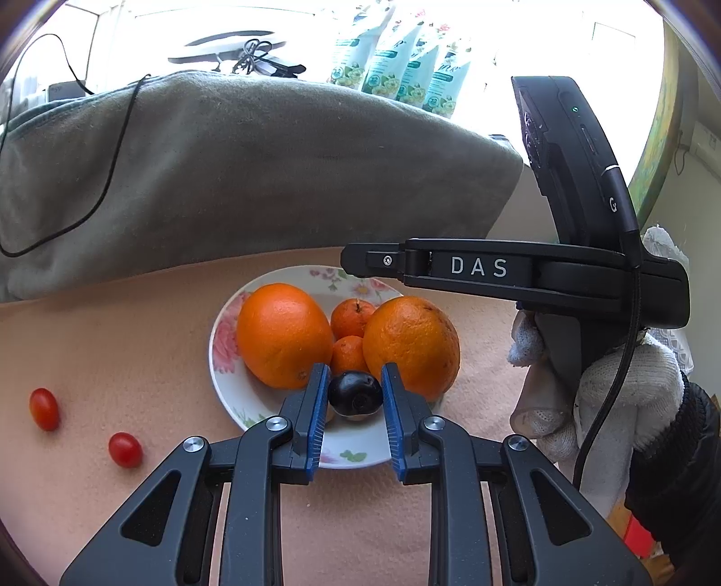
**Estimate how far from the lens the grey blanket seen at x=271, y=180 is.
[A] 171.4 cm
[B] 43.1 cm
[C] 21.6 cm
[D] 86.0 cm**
C

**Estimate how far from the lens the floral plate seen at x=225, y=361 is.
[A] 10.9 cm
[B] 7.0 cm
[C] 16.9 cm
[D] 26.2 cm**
C

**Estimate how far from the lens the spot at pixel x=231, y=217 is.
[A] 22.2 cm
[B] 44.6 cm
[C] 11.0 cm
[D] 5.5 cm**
A

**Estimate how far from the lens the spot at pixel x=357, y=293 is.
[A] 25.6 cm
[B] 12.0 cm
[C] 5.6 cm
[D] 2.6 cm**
A

